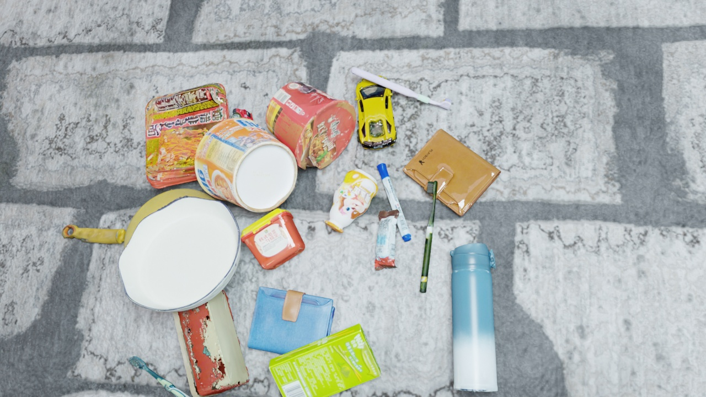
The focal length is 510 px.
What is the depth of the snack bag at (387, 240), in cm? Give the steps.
Opposite edges: (387, 211), (384, 268)
Real size ≈ 9.6 cm
Size in the image = sqrt((387 - 384)^2 + (268 - 211)^2) = 57 px
Depth = focal length * real size / size in the image = 510 * 9.6 / 57 = 85.9 cm
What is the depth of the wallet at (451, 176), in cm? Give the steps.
Opposite edges: (421, 148), (482, 194)
Real size ≈ 13.0 cm
Size in the image = sqrt((482 - 421)^2 + (194 - 148)^2) = 76 px
Depth = focal length * real size / size in the image = 510 * 13.0 / 76 = 87.2 cm
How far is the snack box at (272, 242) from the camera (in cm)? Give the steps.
Opposite edges: (246, 245), (292, 215)
Real size ≈ 9.4 cm
Size in the image = sqrt((292 - 246)^2 + (245 - 215)^2) = 55 px
Depth = focal length * real size / size in the image = 510 * 9.4 / 55 = 87.2 cm
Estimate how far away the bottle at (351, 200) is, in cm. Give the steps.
Opposite edges: (368, 173), (332, 229)
Real size ≈ 11.4 cm
Size in the image = sqrt((368 - 332)^2 + (229 - 173)^2) = 67 px
Depth = focal length * real size / size in the image = 510 * 11.4 / 67 = 86.8 cm
